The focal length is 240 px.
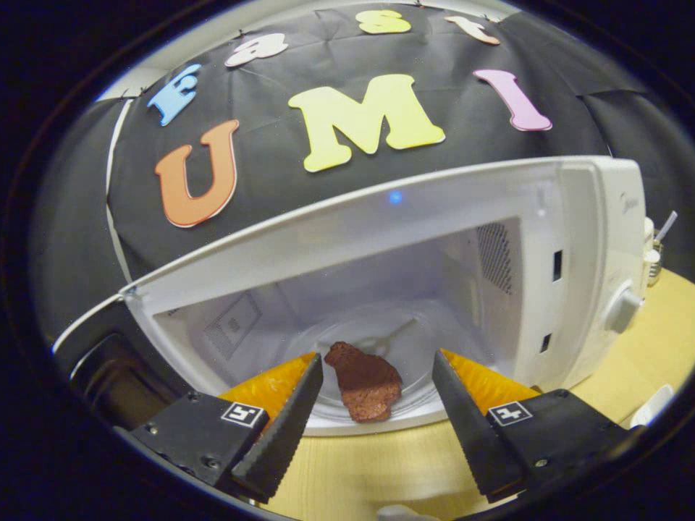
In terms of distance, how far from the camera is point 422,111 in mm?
482

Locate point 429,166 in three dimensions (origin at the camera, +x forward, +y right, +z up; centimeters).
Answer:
(51.2, 20.0, 27.2)

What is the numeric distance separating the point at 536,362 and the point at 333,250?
0.211 meters

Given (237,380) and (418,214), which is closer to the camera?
(418,214)

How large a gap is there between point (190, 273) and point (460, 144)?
0.641m

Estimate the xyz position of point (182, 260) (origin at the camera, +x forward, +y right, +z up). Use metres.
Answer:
(0.110, -0.097, 0.001)

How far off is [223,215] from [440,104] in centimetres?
68.6

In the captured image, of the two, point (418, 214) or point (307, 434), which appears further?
point (307, 434)

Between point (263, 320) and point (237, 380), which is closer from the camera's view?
point (237, 380)

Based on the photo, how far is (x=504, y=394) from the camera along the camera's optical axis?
0.231 ft

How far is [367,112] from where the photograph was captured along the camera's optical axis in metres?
0.500

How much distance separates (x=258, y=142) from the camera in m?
0.517

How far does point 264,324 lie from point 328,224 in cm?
28.8

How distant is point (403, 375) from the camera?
8.65 inches

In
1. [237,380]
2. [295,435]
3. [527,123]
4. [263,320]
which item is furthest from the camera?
[527,123]

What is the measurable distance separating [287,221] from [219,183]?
586 millimetres

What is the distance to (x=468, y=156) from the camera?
1.603 feet

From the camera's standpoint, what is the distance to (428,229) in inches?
3.71

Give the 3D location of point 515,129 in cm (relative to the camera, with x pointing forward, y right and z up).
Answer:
(43.2, 46.7, 44.3)

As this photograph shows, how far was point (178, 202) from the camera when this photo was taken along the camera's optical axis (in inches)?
21.23

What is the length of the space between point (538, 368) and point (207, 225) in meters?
0.744

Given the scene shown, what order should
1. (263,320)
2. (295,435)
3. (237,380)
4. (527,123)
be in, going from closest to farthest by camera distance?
(295,435) → (237,380) → (263,320) → (527,123)

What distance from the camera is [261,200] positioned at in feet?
1.793
